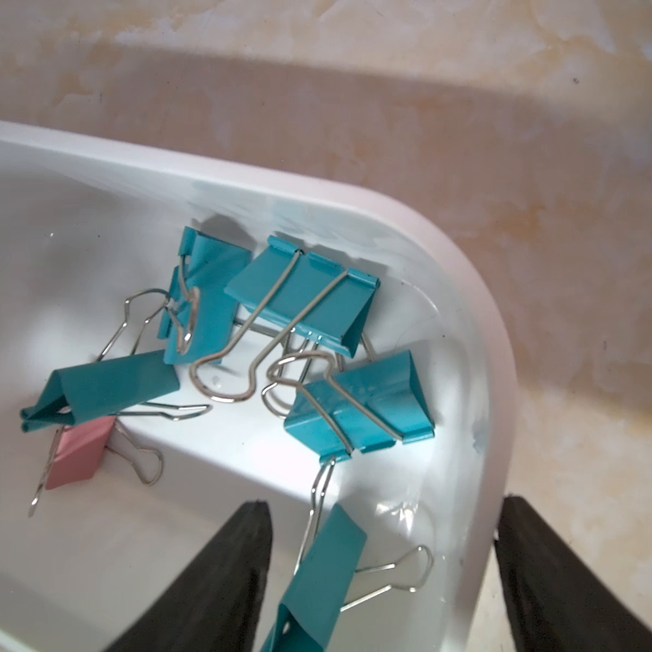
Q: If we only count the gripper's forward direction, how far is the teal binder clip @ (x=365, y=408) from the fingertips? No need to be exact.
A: About 5 cm along the axis.
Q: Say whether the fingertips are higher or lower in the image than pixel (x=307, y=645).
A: The fingertips are higher in the image.
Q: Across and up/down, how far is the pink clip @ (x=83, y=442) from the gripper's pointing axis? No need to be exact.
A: The gripper should go 15 cm to the left and 5 cm down.
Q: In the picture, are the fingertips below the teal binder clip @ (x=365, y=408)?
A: Yes.
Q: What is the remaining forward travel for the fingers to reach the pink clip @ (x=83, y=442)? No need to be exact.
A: Something like 8 cm.
